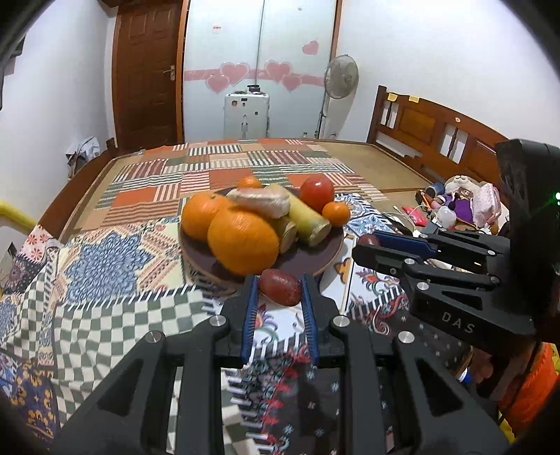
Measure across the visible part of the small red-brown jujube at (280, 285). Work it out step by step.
Physical size ≈ 1.8 cm
Opposite edges: (274, 302), (286, 273)
Size in the image = √((286 − 274)² + (302 − 273)²) = 31 px
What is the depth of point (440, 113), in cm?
92.1
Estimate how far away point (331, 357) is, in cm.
6.5
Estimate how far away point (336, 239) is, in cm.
24.2
